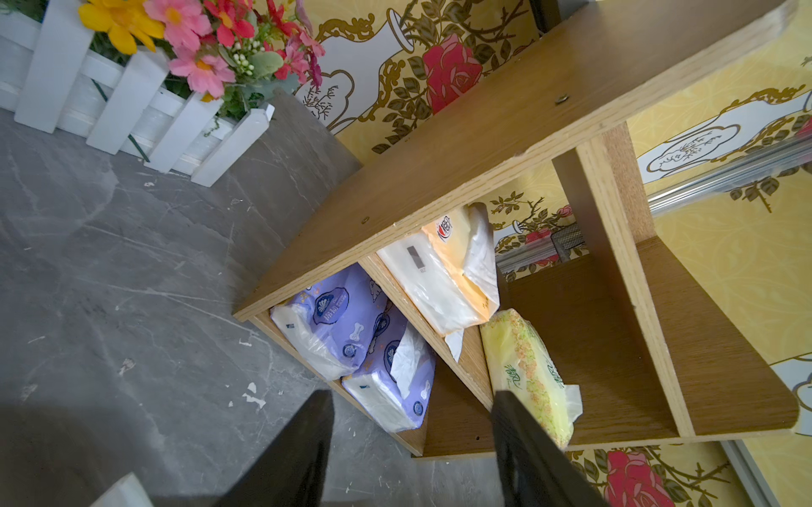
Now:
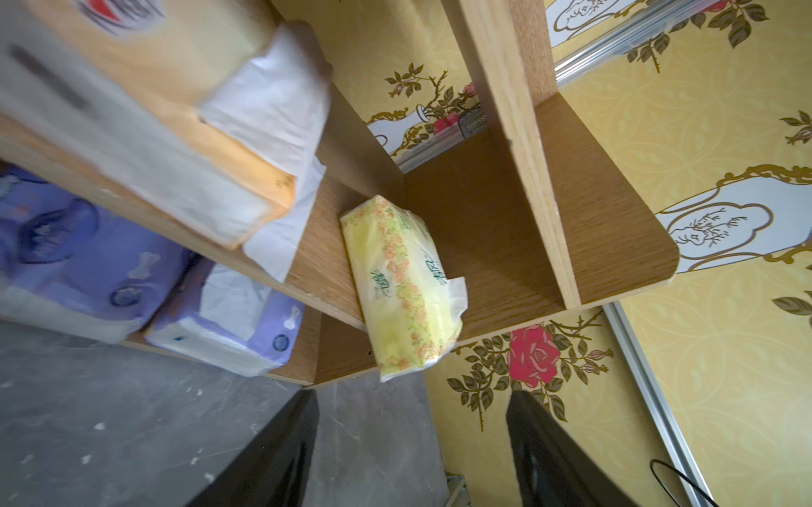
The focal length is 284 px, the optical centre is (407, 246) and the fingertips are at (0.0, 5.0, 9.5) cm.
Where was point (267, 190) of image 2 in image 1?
[480, 309]
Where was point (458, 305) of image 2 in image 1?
[573, 409]
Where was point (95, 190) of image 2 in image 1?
[399, 298]
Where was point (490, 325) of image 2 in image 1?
[600, 436]
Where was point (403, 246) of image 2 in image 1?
[531, 350]
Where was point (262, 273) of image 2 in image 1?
[449, 354]
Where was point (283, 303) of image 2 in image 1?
[422, 376]
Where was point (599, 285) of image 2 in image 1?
[713, 420]
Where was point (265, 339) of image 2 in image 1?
[410, 402]
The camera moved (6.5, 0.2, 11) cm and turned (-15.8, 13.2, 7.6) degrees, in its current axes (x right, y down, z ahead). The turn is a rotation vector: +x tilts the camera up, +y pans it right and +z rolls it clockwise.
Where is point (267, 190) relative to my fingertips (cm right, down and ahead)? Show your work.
Match in image 1: (480, 309)
Lens distortion: small
With the camera's turn undone = (480, 309) rotated by (15.8, -13.2, -7.6) degrees = (414, 223)
Disparity in x = 414 - 267 = 147 px
Pixels from centre = 414 - 407 = 7 px
Depth = (focal length * move right - pixels from centre * move ahead) / disparity = (284 * 6.5 - 7 * 11) / 147 = (1846 - 77) / 147 = 1769 / 147 = 12.0 cm
Right of the camera ~ -5.9 cm
Down from the camera ~ -2.2 cm
From the fingertips = (right, down, depth) - fingertips = (-5.9, -2.2, 12.0) - (0.0, 5.0, 9.5) = (-5.9, -7.2, 2.5) cm
Between the fingers? no
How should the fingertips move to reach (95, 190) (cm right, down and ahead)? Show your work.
Match in image 1: (399, 298)
Lens distortion: small
With the camera's turn undone = (399, 298) rotated by (15.8, -13.2, -7.6) degrees = (334, 224)
Disparity in x = 334 - 95 = 239 px
Pixels from centre = 334 - 407 = -73 px
Depth = (focal length * move right - pixels from centre * move ahead) / disparity = (284 * 6.5 - (-73) * 11) / 239 = (1846 - (-803)) / 239 = 2649 / 239 = 11.1 cm
Right of the camera ~ -12.3 cm
Down from the camera ~ -2.0 cm
From the fingertips = (right, down, depth) - fingertips = (-12.3, -2.0, 11.1) - (0.0, 5.0, 9.5) = (-12.3, -7.0, 1.6) cm
Between the fingers? no
